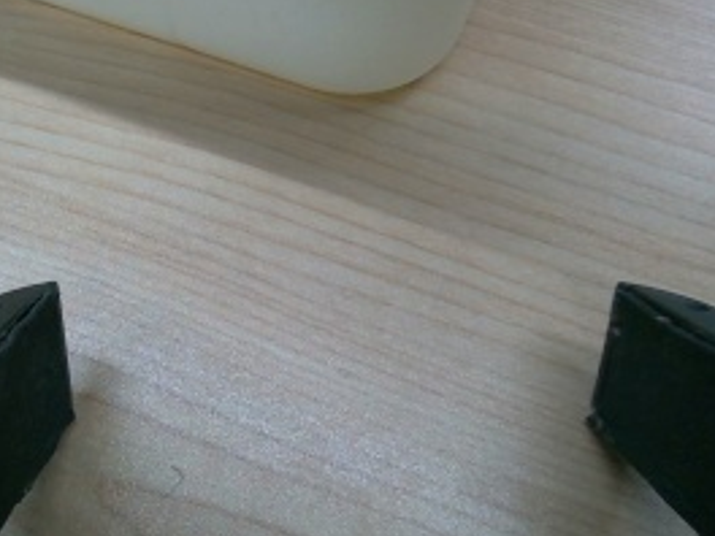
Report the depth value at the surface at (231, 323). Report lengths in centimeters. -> 10 cm
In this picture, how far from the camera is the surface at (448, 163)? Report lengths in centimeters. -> 13 cm
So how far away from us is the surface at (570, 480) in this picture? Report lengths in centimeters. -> 10 cm
